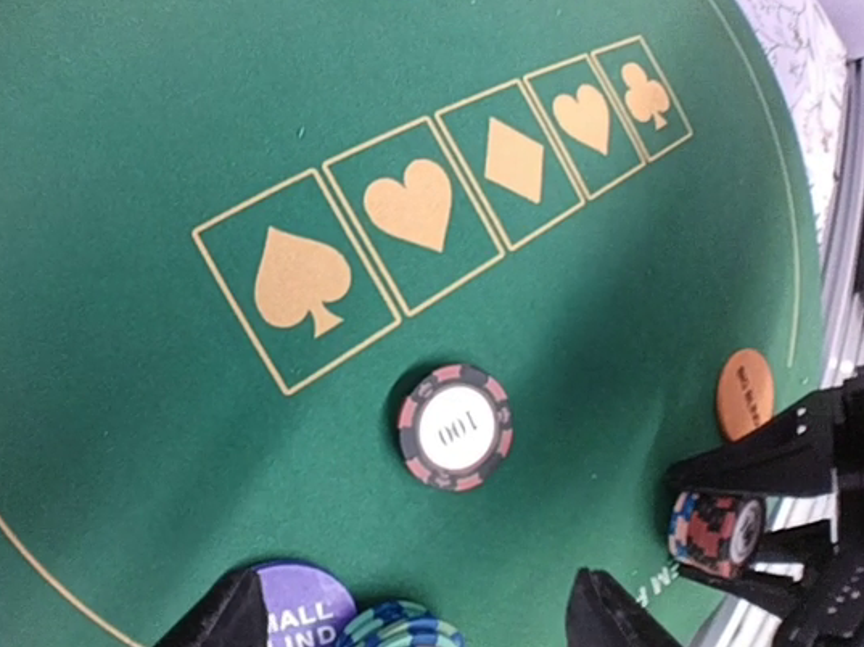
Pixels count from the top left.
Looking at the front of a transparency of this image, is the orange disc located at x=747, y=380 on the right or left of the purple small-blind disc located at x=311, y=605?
right
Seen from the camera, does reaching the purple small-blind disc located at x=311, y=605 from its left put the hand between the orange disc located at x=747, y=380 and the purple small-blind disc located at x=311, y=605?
no
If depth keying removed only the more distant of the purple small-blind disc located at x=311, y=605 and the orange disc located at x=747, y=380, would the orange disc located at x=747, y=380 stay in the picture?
no
